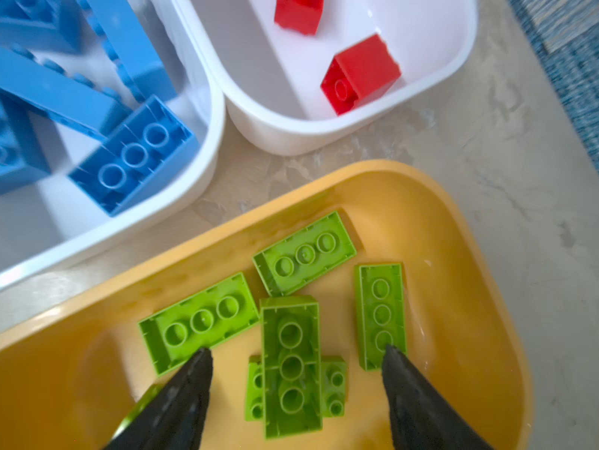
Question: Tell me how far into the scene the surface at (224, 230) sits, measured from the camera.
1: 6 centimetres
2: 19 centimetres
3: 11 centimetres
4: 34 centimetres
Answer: 3

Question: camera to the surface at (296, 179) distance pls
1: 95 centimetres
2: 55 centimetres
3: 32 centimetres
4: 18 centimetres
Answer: 4

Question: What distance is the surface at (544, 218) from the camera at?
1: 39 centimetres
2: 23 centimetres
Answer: 2

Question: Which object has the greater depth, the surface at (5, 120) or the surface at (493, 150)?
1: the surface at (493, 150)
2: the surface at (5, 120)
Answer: 1

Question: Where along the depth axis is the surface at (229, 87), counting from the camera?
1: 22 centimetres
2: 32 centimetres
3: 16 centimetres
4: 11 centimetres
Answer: 4

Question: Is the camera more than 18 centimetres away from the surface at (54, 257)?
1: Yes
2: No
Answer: 2

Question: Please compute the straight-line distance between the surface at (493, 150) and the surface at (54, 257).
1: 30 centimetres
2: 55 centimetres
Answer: 1

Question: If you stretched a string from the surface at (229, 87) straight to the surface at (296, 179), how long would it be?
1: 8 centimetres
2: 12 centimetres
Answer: 1

